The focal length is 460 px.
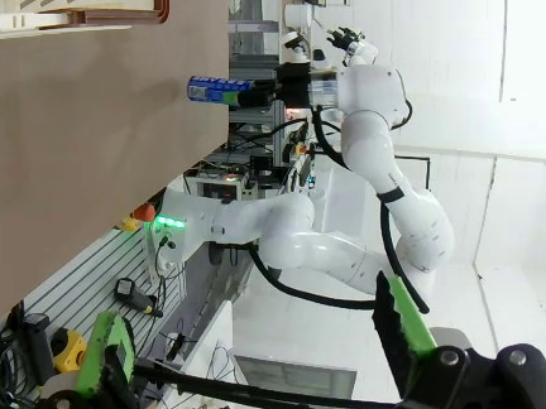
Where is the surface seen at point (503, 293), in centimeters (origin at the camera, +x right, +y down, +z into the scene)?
(238.2, 91.7, 427.1)

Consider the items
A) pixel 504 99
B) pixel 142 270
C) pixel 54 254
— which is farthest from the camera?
pixel 504 99

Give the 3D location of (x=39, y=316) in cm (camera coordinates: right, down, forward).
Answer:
(-40.3, 20.0, 71.5)

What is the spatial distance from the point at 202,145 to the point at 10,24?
86.6 cm

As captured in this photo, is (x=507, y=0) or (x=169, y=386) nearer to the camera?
(x=169, y=386)

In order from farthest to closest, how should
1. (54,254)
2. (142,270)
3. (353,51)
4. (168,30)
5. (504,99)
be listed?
(504,99) → (353,51) → (142,270) → (168,30) → (54,254)

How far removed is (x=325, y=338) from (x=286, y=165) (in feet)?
5.380

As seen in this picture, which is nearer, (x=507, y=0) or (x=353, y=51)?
(x=353, y=51)

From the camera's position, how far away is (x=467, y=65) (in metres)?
4.075

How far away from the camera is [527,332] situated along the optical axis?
369.5 cm

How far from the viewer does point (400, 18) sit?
4.051 m

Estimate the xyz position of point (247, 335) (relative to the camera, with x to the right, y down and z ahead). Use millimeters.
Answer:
(-203, 1094, 3733)

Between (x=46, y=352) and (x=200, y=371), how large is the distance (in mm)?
696

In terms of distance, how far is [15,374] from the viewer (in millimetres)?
637

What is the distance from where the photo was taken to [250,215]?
1.108 m

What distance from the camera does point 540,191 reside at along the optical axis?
437.7 centimetres

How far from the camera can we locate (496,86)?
4079 mm

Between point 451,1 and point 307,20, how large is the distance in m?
2.225

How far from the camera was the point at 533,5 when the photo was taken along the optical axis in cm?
364.6

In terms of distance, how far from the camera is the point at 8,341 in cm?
62.7

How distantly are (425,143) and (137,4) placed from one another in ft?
14.651

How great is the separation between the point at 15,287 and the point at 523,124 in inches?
186.87

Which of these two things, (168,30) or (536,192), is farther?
(536,192)
